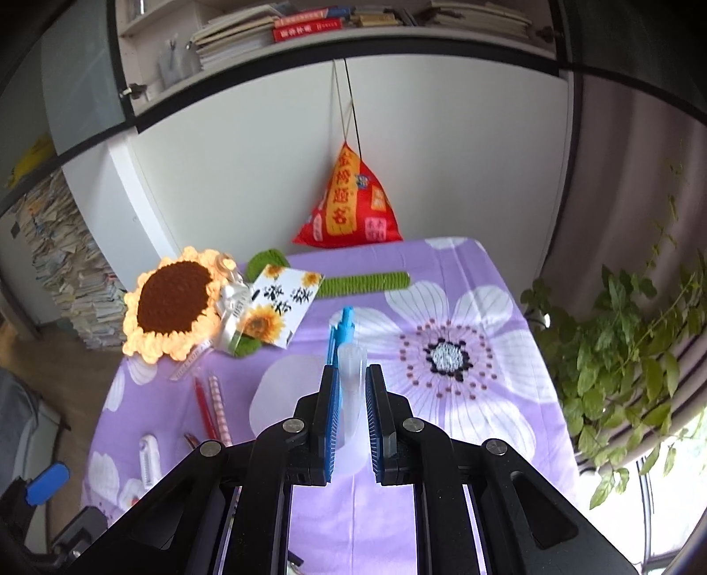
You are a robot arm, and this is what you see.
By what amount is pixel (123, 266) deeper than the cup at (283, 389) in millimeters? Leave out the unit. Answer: 412
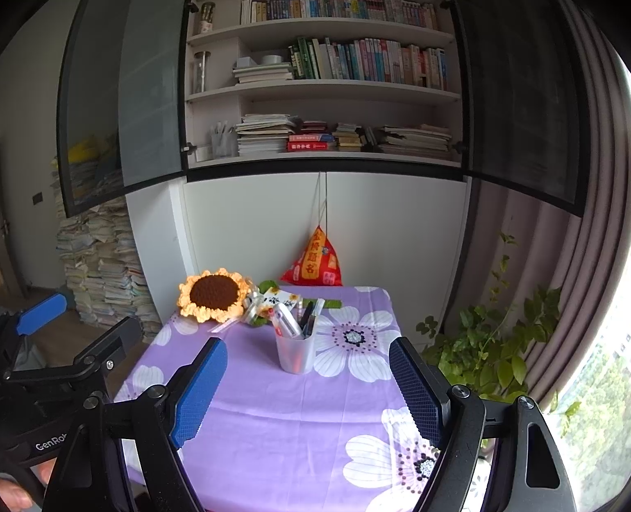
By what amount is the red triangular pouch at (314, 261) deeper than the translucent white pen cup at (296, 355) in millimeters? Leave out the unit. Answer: 363
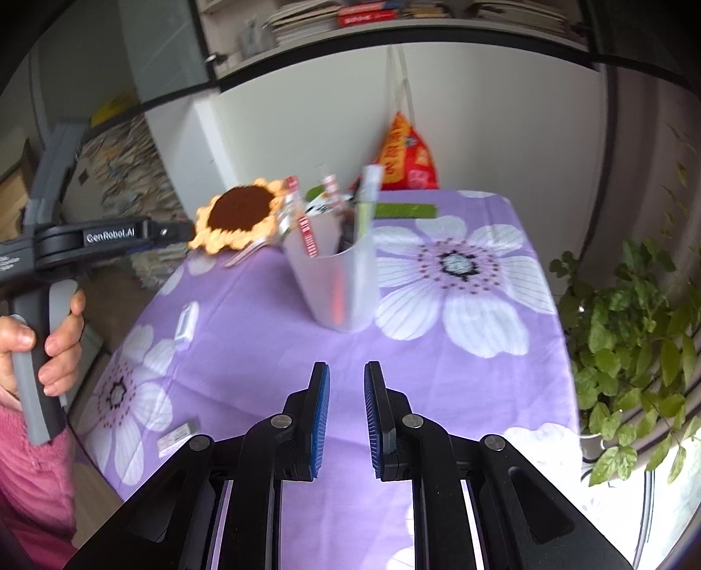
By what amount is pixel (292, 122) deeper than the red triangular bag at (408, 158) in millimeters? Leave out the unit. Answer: 110
